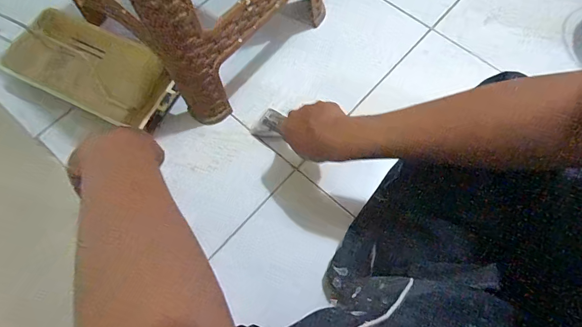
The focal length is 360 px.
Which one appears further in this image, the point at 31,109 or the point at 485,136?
the point at 31,109

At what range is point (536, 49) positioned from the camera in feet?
2.26

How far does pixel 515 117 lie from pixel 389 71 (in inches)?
14.43

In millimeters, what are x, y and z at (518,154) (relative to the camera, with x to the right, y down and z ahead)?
(224, -9, 346)

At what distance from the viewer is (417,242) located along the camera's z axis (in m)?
0.38

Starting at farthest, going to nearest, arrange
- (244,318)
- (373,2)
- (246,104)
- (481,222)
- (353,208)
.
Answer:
(373,2)
(246,104)
(353,208)
(244,318)
(481,222)

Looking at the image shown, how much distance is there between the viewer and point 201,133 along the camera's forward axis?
664 mm

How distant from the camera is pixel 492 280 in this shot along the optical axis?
32.4 cm

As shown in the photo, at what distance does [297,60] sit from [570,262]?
55.9cm

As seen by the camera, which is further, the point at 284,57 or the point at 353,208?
the point at 284,57

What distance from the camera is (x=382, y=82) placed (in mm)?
679

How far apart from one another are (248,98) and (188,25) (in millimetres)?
207

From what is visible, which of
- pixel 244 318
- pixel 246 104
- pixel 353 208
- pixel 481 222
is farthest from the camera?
pixel 246 104

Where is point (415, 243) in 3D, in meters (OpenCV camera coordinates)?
(0.135, 0.087, 0.382)

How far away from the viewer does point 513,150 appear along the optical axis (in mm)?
349

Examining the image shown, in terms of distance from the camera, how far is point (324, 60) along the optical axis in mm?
723

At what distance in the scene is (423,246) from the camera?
1.232ft

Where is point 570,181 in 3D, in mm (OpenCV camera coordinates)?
(251, 16, 314)

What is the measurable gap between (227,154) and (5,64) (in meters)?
0.44

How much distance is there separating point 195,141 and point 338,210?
28.6 centimetres

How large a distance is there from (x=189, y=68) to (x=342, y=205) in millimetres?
326

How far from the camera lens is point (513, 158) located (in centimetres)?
34.9
